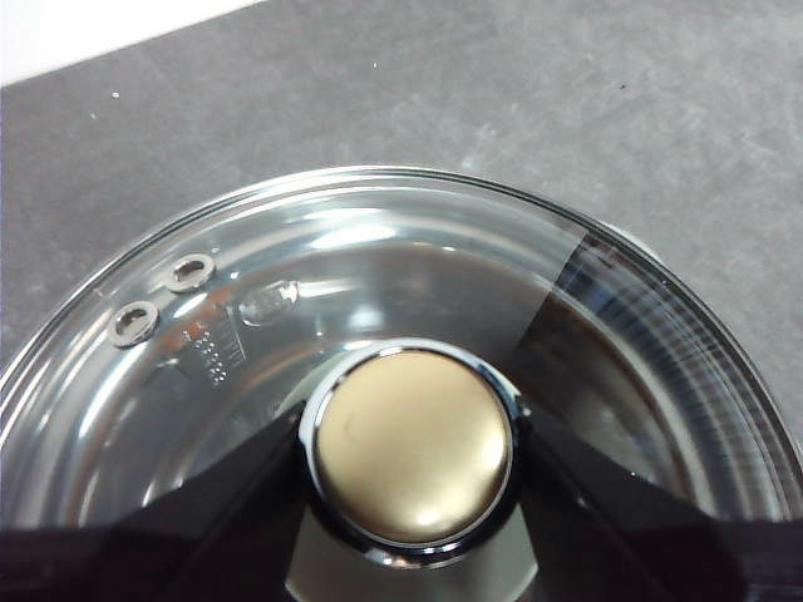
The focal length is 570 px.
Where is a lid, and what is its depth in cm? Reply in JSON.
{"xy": [180, 350], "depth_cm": 18.6}
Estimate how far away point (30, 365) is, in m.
0.166
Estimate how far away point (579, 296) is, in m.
0.194
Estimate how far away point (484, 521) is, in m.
0.101
